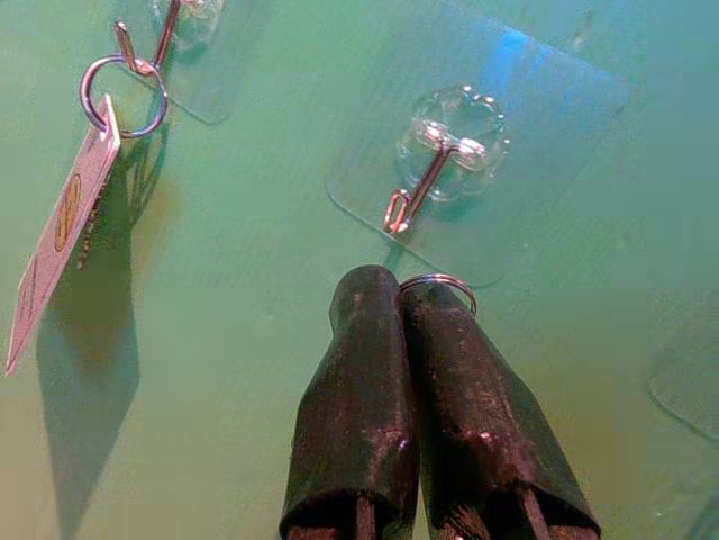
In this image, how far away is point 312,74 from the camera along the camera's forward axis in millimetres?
138

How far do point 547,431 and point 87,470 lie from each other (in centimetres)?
21.4

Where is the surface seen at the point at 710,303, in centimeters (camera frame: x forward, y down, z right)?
(10.7, 0.9, 8.4)

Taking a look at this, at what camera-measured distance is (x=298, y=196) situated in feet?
0.479

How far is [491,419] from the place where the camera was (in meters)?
0.060

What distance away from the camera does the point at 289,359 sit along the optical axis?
15.5cm

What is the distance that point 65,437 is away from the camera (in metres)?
0.205

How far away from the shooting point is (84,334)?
0.639 ft

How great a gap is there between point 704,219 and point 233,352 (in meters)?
0.145

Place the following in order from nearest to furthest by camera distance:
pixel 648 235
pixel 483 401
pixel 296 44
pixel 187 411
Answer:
1. pixel 483 401
2. pixel 648 235
3. pixel 296 44
4. pixel 187 411

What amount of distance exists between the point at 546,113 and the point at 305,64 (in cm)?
7.2

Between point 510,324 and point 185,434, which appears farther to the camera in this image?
point 185,434

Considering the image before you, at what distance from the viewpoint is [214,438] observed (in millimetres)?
171

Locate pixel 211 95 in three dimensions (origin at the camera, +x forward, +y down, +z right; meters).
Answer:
(0.152, -0.058, -0.050)

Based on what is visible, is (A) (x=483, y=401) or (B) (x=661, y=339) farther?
(B) (x=661, y=339)

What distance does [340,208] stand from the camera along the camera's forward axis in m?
0.141

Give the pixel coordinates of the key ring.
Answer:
[440,285]

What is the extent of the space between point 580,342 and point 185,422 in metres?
0.143
